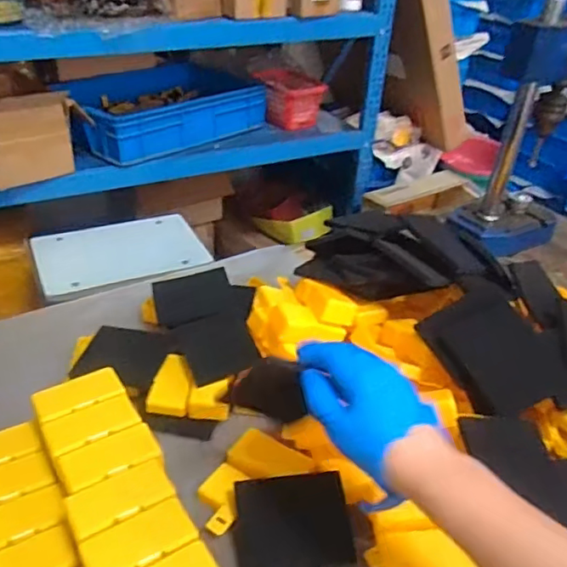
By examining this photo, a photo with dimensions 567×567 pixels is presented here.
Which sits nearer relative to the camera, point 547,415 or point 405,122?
point 547,415

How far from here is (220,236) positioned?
1.950 metres

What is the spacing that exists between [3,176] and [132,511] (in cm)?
95.5

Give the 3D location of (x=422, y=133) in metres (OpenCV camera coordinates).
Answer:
(0.429, -0.460, 1.764)

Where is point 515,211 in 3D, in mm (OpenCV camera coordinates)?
(429, -133, 1057)

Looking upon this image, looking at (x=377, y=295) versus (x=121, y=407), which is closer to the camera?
(x=121, y=407)

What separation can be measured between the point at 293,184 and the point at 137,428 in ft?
4.750

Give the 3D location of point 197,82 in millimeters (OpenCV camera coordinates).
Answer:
(-259, -605, 1713)

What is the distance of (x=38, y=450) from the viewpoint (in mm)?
522

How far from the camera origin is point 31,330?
26.61 inches

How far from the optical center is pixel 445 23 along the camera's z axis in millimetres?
1456

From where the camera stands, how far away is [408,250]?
628 mm

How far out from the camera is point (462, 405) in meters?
0.551

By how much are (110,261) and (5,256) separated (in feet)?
0.997

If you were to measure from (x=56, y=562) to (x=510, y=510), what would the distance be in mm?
344

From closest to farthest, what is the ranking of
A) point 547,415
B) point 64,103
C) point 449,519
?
point 449,519 → point 547,415 → point 64,103

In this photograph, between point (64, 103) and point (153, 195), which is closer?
point (64, 103)

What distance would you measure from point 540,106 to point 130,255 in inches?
32.48

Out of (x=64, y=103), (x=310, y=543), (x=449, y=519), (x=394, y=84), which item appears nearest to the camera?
(x=449, y=519)

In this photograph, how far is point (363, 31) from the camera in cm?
145.0

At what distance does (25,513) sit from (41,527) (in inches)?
0.84

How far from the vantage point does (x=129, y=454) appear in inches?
18.82

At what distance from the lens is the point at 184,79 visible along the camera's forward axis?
1689 mm
